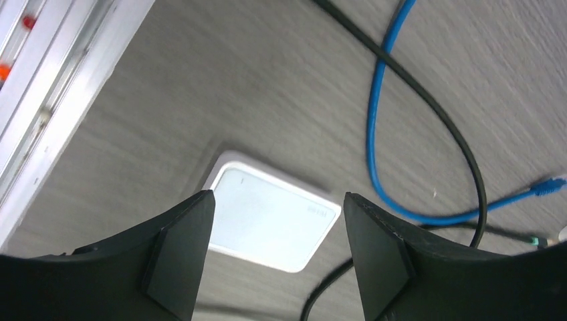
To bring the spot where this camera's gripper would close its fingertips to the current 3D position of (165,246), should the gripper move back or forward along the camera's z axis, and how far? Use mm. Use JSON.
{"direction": "back", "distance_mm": 60}

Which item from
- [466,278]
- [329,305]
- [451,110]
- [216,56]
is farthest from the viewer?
[329,305]

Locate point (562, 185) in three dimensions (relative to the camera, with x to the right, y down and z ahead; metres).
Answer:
(0.299, 0.026, 0.306)

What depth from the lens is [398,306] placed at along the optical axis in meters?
0.08

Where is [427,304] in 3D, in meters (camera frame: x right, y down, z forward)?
(0.034, 0.033, 0.067)

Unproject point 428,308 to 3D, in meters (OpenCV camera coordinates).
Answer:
(0.034, 0.034, 0.066)

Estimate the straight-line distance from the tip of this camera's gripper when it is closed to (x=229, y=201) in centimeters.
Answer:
6.4

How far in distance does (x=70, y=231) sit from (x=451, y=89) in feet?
1.03

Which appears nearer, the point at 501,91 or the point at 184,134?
the point at 184,134

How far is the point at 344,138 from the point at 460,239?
0.20 metres

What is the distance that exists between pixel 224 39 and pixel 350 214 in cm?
13.1

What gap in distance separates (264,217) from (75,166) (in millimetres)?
131

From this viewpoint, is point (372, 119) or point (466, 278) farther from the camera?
point (372, 119)

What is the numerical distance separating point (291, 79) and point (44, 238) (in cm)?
20.6

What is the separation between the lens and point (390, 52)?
0.684ft

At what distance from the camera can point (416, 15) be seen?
0.680 feet

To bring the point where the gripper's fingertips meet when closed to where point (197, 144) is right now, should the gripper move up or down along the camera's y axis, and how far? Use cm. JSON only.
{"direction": "up", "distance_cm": 3.0}

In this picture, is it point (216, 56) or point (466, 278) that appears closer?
point (466, 278)

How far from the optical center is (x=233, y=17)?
178 mm

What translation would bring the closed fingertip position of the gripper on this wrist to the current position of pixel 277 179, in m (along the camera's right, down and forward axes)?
(-0.001, -0.005, 0.057)

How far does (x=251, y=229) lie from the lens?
0.22 m

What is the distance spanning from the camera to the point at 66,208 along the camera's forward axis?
0.20m

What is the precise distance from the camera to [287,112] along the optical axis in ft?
0.69

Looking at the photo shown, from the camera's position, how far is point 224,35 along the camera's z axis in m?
0.18

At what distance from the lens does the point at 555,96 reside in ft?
0.89

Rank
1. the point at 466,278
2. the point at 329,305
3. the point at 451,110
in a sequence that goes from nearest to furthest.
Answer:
the point at 466,278 → the point at 451,110 → the point at 329,305

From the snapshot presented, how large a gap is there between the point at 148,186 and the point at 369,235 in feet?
0.53
